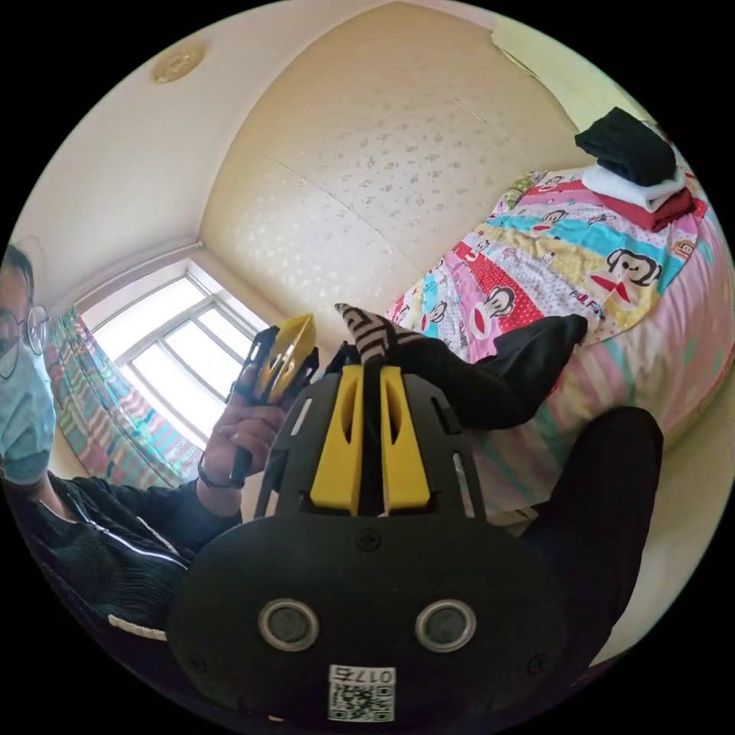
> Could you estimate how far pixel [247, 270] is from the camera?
roughly 2.02 meters
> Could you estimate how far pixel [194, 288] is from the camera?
roughly 1.77 meters
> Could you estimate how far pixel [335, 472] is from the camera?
roughly 0.07 meters
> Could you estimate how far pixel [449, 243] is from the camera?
roughly 1.44 meters
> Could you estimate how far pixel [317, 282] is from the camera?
roughly 1.97 meters
